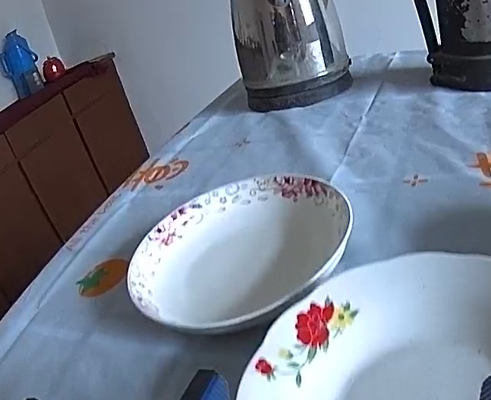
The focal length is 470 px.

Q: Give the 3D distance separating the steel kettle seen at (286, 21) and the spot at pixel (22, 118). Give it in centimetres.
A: 176.4 cm.
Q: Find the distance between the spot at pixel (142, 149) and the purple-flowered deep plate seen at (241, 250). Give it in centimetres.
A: 242.5 cm.
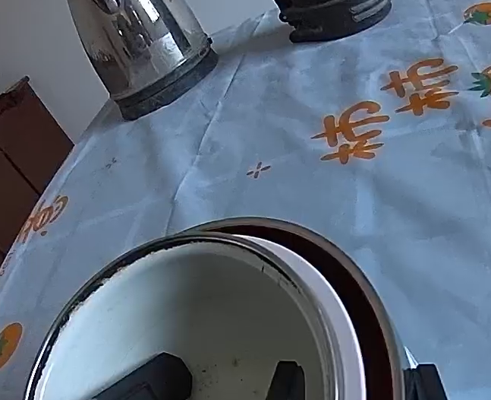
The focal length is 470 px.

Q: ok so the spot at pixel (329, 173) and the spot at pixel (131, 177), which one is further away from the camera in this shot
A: The spot at pixel (131, 177).
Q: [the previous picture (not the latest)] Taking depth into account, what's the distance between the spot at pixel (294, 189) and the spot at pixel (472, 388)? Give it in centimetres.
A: 23.2 cm.
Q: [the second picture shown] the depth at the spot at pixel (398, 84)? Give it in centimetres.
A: 37.7 cm.
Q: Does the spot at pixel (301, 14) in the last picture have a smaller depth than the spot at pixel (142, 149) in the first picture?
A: Yes.
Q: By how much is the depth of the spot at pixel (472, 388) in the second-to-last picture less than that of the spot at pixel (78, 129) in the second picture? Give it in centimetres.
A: 230.8 cm.
